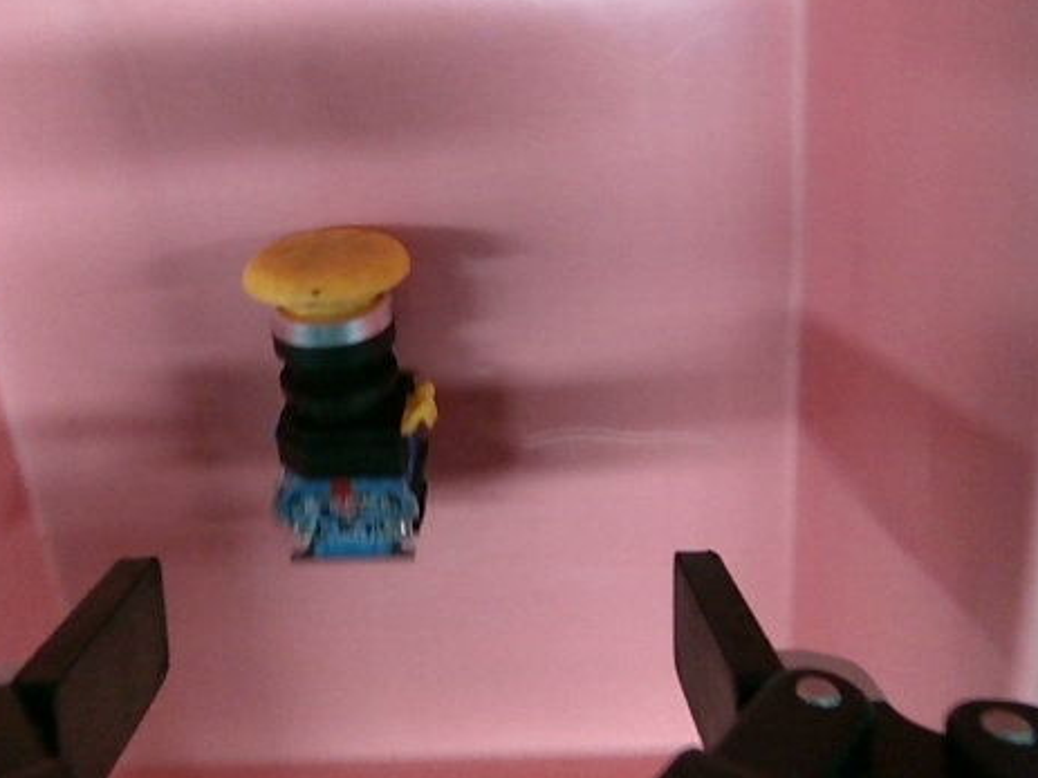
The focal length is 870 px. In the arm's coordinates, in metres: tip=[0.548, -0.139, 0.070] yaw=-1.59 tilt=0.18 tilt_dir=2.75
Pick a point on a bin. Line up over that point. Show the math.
Bin: at (922, 169)
Spot straight below the gripper: (454, 401)
Offset right in the image ~ 0.095 m
Offset up in the image ~ 0.073 m
Image right, in the arm's axes = (cos(yaw), sin(yaw)) = (cos(-1.59), sin(-1.59)) = (-0.019, -1.000)
Image up, in the arm's axes = (-sin(yaw), cos(yaw)) = (1.000, -0.019)
Move = offset right * image right + offset up * image up = 0.095 * (-0.019, -1.000) + 0.073 * (1.000, -0.019) = (0.071, -0.096) m
New position = tip + move = (0.548, -0.139) + (0.071, -0.096) = (0.619, -0.235) m
Distance to move = sqrt(0.071**2 + (-0.096)**2) = 0.119 m
Lined up before moving (within 0.02 m)? 0.119 >= 0.02, so no
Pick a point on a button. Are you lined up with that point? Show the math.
Button: at (344, 395)
Spot straight below the gripper: (454, 401)
Offset right in the image ~ -0.024 m
Offset up in the image ~ 0.016 m
Image right, in the arm's axes = (cos(yaw), sin(yaw)) = (cos(-1.59), sin(-1.59)) = (-0.019, -1.000)
Image up, in the arm's axes = (-sin(yaw), cos(yaw)) = (1.000, -0.019)
Move = offset right * image right + offset up * image up = -0.024 * (-0.019, -1.000) + 0.016 * (1.000, -0.019) = (0.016, 0.024) m
New position = tip + move = (0.548, -0.139) + (0.016, 0.024) = (0.564, -0.115) m
Distance to move = sqrt(0.016**2 + 0.024**2) = 0.029 m
Lined up (within 0.02 m)? 0.029 >= 0.02, so no
